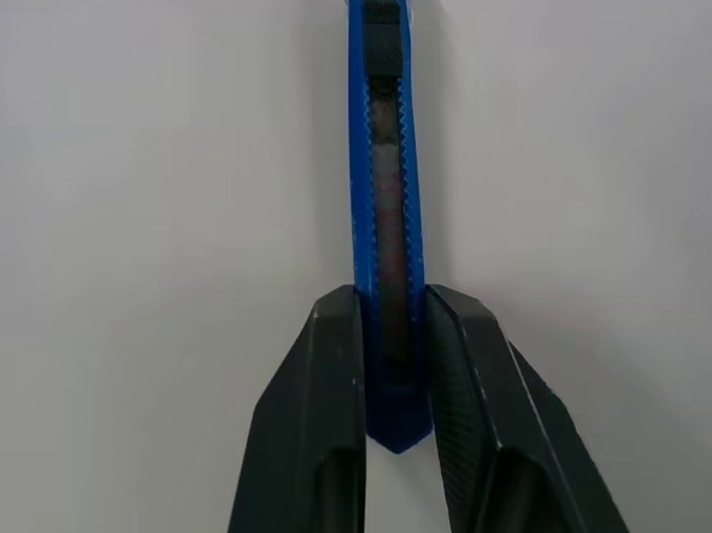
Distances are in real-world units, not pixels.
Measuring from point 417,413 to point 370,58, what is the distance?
0.244ft

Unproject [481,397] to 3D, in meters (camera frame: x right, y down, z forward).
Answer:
(0.017, 0.018, 0.063)

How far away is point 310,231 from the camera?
0.104 m

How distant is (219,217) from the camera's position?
109 millimetres

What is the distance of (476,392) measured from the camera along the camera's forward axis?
64 mm

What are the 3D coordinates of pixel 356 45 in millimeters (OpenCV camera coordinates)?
(0, -48, 102)

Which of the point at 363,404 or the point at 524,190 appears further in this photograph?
the point at 524,190

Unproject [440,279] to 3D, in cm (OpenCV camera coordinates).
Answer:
(1.8, 0.3, 10.2)

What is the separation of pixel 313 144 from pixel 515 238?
5.0cm

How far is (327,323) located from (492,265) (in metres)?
0.045

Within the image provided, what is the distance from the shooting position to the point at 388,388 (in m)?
0.091

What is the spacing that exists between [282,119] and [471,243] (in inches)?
2.10

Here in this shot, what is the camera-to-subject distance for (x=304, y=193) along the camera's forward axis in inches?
4.22

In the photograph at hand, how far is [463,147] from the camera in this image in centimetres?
10.8

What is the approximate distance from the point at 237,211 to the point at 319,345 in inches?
1.95

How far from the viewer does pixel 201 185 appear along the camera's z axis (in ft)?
0.366

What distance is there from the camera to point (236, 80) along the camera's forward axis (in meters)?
0.118

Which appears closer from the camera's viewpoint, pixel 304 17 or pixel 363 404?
pixel 363 404

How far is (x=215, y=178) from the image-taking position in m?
0.112

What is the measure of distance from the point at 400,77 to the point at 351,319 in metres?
0.057
